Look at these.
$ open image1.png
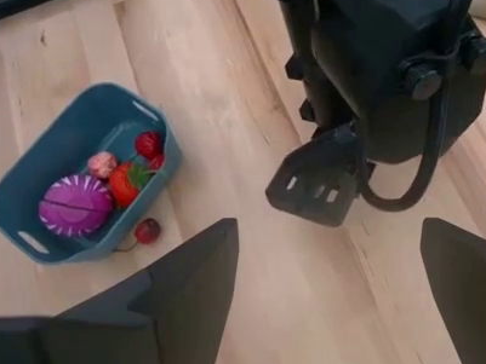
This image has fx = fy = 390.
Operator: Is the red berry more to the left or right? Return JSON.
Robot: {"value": "left"}
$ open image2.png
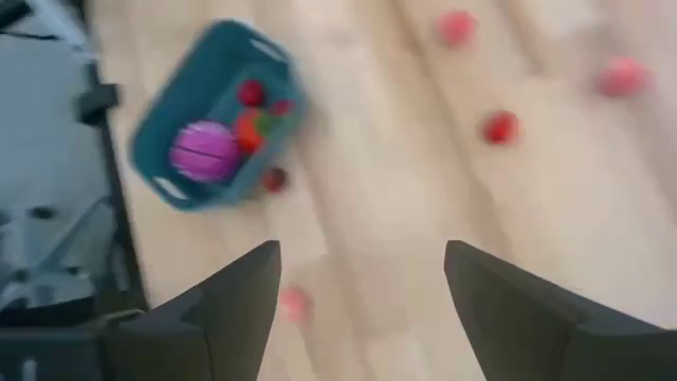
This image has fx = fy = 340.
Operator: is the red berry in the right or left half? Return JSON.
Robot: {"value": "right"}
